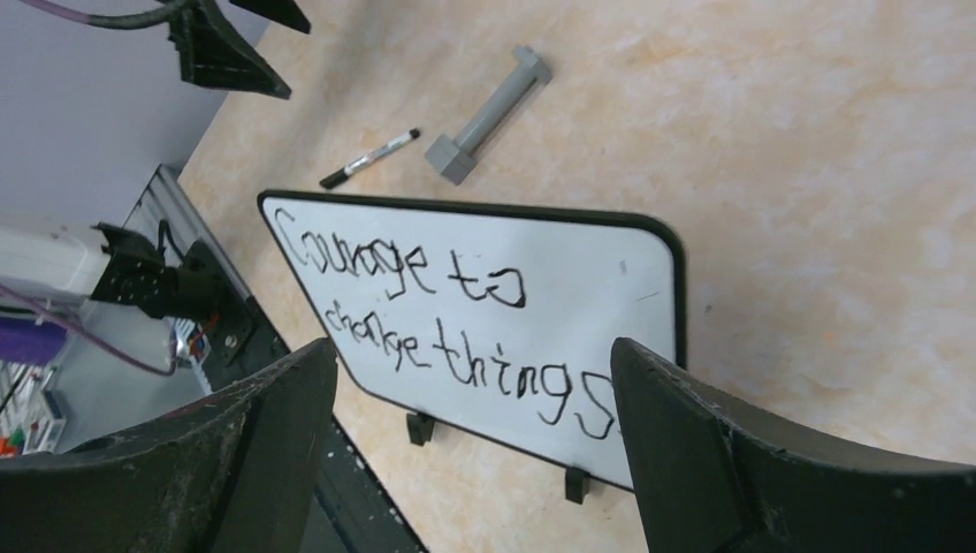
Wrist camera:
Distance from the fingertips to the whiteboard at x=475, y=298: 143 mm.
